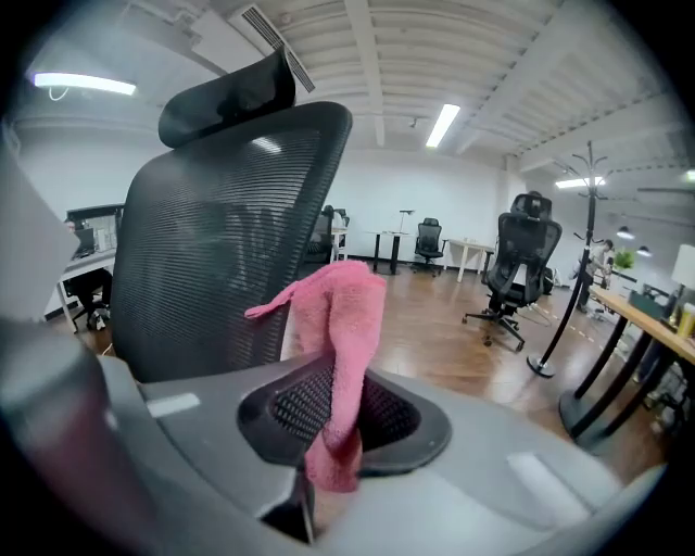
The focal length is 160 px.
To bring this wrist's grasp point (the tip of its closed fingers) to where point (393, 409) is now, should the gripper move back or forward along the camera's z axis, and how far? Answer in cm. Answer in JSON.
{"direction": "back", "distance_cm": 3.8}

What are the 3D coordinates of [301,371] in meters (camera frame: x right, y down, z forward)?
(-0.025, 0.051, 0.076)

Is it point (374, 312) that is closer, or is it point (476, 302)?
point (374, 312)

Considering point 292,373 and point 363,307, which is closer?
point 292,373

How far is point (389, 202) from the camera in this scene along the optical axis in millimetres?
3196

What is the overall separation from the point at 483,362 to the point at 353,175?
3673 mm

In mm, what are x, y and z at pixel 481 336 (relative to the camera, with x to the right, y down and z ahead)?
(1179, 564, 1174)

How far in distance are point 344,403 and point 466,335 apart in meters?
1.595

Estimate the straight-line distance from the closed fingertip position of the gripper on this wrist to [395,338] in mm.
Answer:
1266

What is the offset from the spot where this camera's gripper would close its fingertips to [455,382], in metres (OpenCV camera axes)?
(0.645, 0.608, 0.667)

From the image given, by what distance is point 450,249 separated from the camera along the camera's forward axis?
126.51 inches

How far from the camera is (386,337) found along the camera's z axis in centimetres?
123.4

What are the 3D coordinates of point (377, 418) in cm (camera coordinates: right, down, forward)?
(1.7, 8.7, 7.8)

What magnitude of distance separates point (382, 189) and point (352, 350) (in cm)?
360.6

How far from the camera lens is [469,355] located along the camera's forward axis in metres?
0.972

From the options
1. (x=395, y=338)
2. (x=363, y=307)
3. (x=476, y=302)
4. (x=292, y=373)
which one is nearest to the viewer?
(x=292, y=373)

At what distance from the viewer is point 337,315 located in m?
0.100

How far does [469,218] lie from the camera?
9.460ft

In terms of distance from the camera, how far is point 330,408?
0.092 meters

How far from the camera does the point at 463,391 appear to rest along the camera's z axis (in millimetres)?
704

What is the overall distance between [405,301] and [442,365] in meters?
0.985

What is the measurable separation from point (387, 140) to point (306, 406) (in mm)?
3983

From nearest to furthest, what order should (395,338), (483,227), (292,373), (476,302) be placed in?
1. (292,373)
2. (395,338)
3. (476,302)
4. (483,227)

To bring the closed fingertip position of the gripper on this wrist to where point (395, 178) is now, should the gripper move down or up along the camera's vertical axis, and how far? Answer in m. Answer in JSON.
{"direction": "up", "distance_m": 2.001}

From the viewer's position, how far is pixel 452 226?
3028 mm

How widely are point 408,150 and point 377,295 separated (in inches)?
151.75
